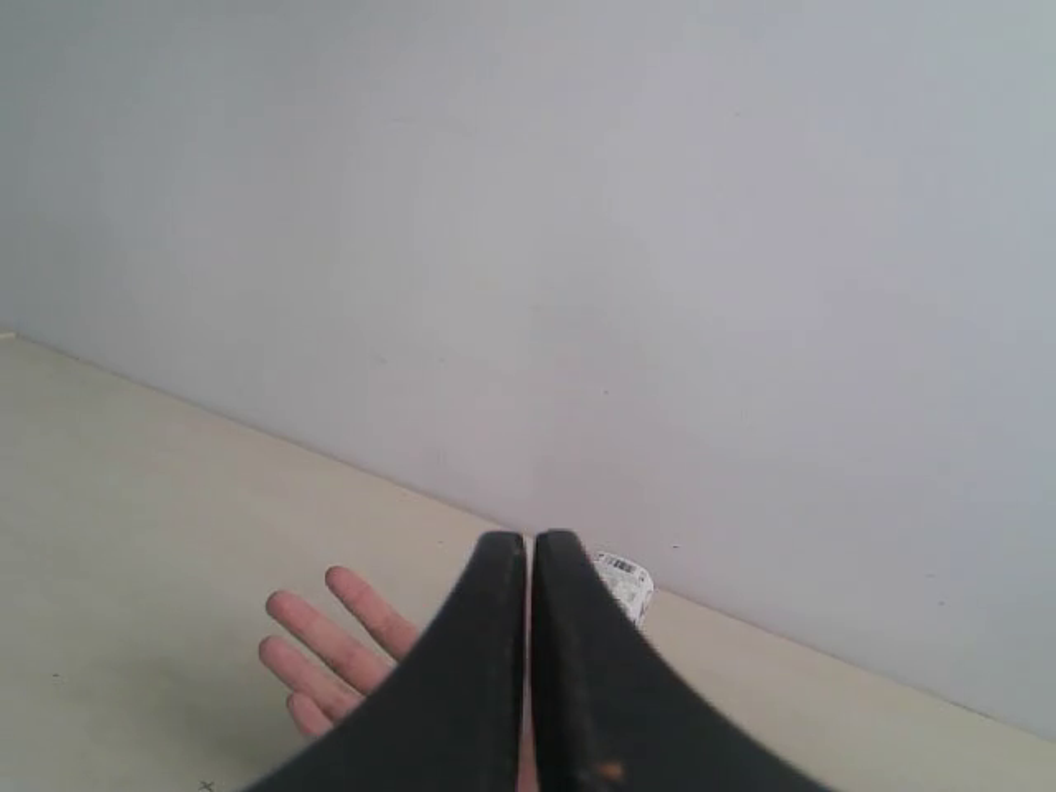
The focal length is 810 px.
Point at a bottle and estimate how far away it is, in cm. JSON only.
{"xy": [627, 581], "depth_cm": 62.5}
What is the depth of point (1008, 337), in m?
0.586
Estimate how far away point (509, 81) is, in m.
0.684
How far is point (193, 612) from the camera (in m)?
0.594
